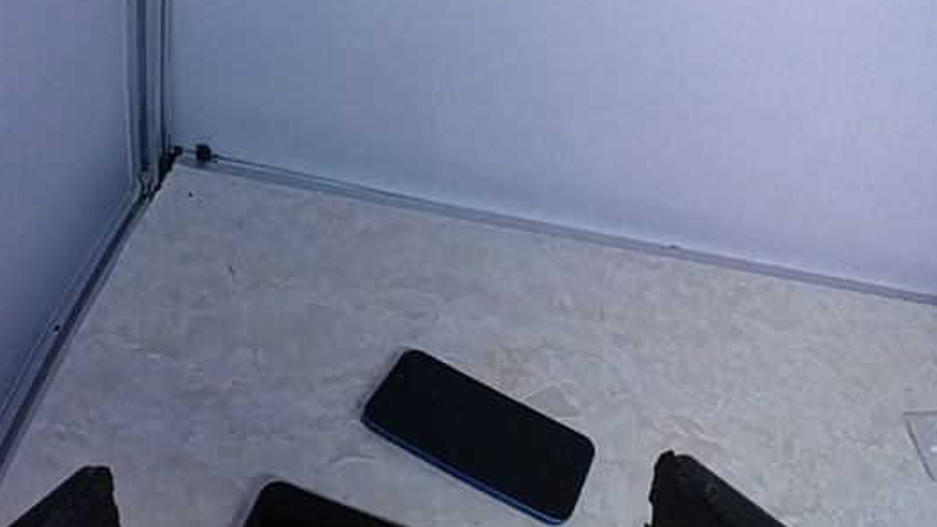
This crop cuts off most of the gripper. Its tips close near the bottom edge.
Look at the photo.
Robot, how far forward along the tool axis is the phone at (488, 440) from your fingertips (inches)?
~8.0 in.
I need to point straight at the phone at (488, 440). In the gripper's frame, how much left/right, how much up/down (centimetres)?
7.0 cm to the right and 21.7 cm down.
